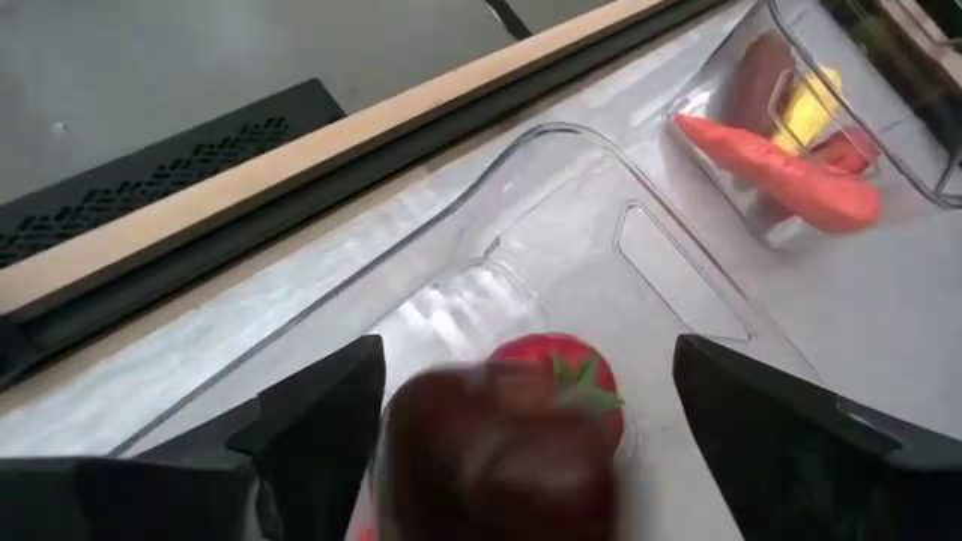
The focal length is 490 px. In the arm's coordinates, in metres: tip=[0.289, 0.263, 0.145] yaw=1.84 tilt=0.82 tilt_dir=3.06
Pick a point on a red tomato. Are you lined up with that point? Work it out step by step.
Red tomato: pixel (559, 368)
Going straight down, the gripper lands at: (403, 428)
Offset right in the picture ≈ 0.053 m
Offset up in the picture ≈ 0.020 m
Picture right, in the arm's axes = (cos(yaw), sin(yaw)) = (cos(1.84), sin(1.84)) = (-0.266, 0.964)
Picture up, in the arm's axes = (-sin(yaw), cos(yaw)) = (-0.964, -0.266)
Move = offset right × picture right + offset up × picture up = 0.053 × (-0.266, 0.964) + 0.020 × (-0.964, -0.266) = (-0.033, 0.046) m
New position = tip + move = (0.289, 0.263) + (-0.033, 0.046) = (0.256, 0.309) m
Distance to move = √((-0.033)² + 0.046²) = 0.057 m
Lined up (within 0.02 m)? 0.057 ≥ 0.02, so no
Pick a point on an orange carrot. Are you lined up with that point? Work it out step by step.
Orange carrot: pixel (774, 170)
Going straight down, the gripper lands at: (403, 428)
Offset right in the picture ≈ 0.238 m
Offset up in the picture ≈ 0.175 m
Picture right, in the arm's axes = (cos(yaw), sin(yaw)) = (cos(1.84), sin(1.84)) = (-0.266, 0.964)
Picture up, in the arm's axes = (-sin(yaw), cos(yaw)) = (-0.964, -0.266)
Move = offset right × picture right + offset up × picture up = 0.238 × (-0.266, 0.964) + 0.175 × (-0.964, -0.266) = (-0.232, 0.183) m
New position = tip + move = (0.289, 0.263) + (-0.232, 0.183) = (0.057, 0.446) m
Distance to move = √((-0.232)² + 0.183²) = 0.295 m
Lined up (within 0.02 m)? 0.295 ≥ 0.02, so no
